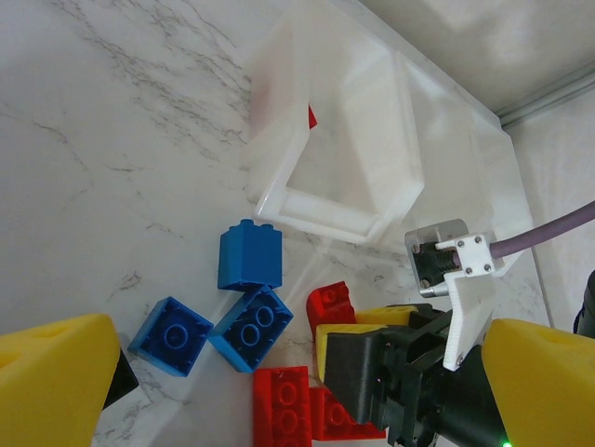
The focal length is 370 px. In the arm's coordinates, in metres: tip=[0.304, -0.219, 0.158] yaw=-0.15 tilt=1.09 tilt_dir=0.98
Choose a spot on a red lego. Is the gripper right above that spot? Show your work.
Red lego: at (332, 303)
Spot straight below the gripper: (144, 355)
Offset right in the picture ≈ 0.134 m
Offset up in the picture ≈ 0.045 m
Picture right, in the arm's axes = (cos(yaw), sin(yaw)) = (cos(-0.15), sin(-0.15)) = (0.989, -0.149)
Picture up, in the arm's axes = (-sin(yaw), cos(yaw)) = (0.149, 0.989)
Move = offset right × picture right + offset up × picture up = 0.134 × (0.989, -0.149) + 0.045 × (0.149, 0.989) = (0.139, 0.025) m
Target = tip + move = (0.304, -0.219) + (0.139, 0.025) = (0.443, -0.194) m
Length of the move = √(0.139² + 0.025²) = 0.141 m
Lined up (within 0.02 m)? 0.141 ≥ 0.02, so no
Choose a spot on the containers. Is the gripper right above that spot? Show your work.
Containers: at (372, 149)
Spot straight below the gripper: (144, 355)
Offset right in the picture ≈ 0.160 m
Offset up in the picture ≈ 0.182 m
Picture right, in the arm's axes = (cos(yaw), sin(yaw)) = (cos(-0.15), sin(-0.15)) = (0.989, -0.149)
Picture up, in the arm's axes = (-sin(yaw), cos(yaw)) = (0.149, 0.989)
Move = offset right × picture right + offset up × picture up = 0.160 × (0.989, -0.149) + 0.182 × (0.149, 0.989) = (0.185, 0.156) m
Target = tip + move = (0.304, -0.219) + (0.185, 0.156) = (0.489, -0.063) m
Length of the move = √(0.185² + 0.156²) = 0.242 m
Lined up (within 0.02 m)? 0.242 ≥ 0.02, so no
